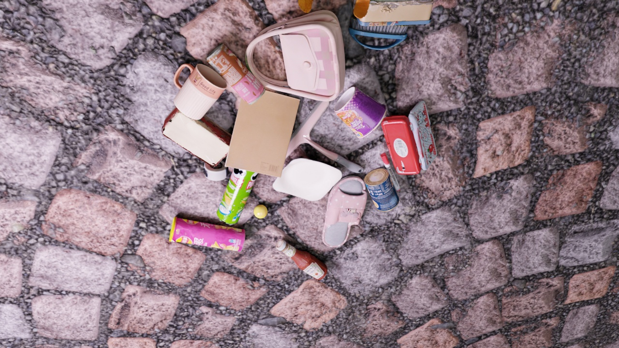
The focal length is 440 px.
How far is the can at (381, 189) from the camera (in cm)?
130.8
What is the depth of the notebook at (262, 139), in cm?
113.1
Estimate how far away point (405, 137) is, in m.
1.20
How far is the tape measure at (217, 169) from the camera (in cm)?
119.0
